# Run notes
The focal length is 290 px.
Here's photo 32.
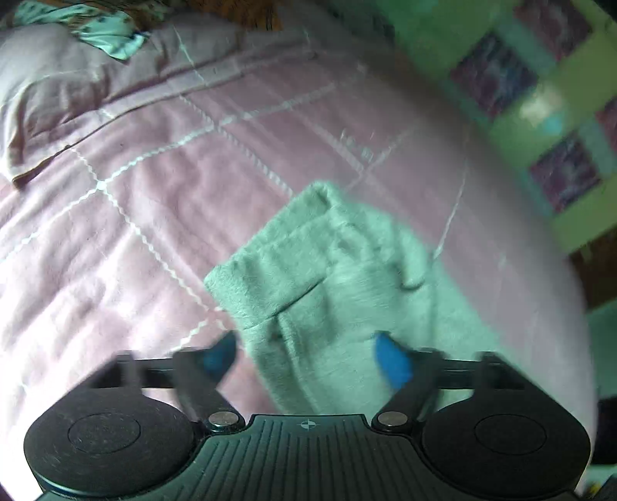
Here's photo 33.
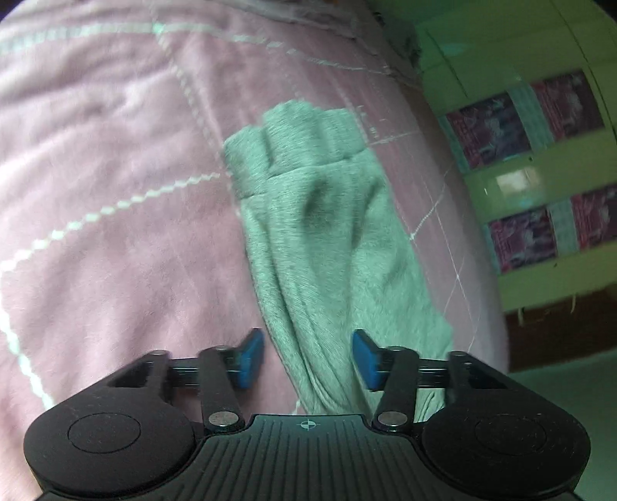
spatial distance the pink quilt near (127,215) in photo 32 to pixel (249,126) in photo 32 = 186 millimetres
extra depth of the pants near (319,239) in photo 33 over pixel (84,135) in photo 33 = 74 millimetres
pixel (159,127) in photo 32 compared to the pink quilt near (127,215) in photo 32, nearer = The pink quilt near (127,215) in photo 32
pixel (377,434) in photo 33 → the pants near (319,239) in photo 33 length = 119 millimetres
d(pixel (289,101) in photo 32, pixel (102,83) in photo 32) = 265 millimetres
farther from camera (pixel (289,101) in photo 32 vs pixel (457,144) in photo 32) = Pixel (457,144) in photo 32
